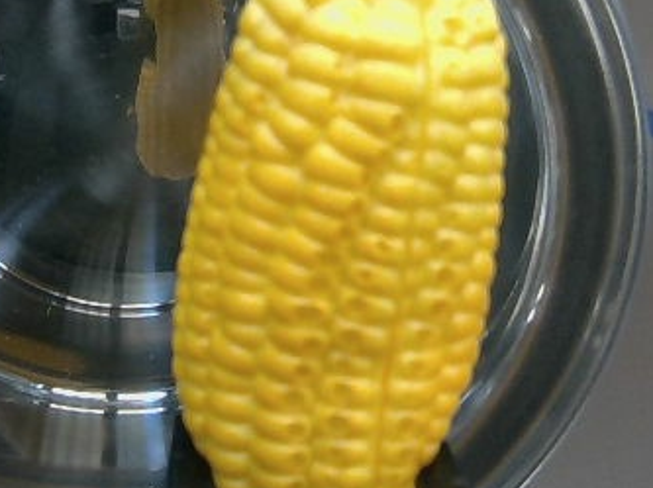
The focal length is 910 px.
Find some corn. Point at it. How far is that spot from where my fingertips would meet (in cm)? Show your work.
Where the fingertips would meet: at (300, 466), depth ~ 16.0 cm
Corn: at (350, 181), depth ~ 11.3 cm
Ahead = object depth - fingertip depth = 11.3 - 16.0 = -4.7 cm
Right of the fingertips ~ 0.3 cm
Down from the fingertips ~ -5.3 cm
Straight-line distance = sqrt(ahead**2 + right**2 + down**2) = sqrt((-4.7)**2 + 0.3**2 + (-5.3)**2) = 7.1 cm
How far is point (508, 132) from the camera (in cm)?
22.6
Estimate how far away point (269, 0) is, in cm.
11.9
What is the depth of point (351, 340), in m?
0.117
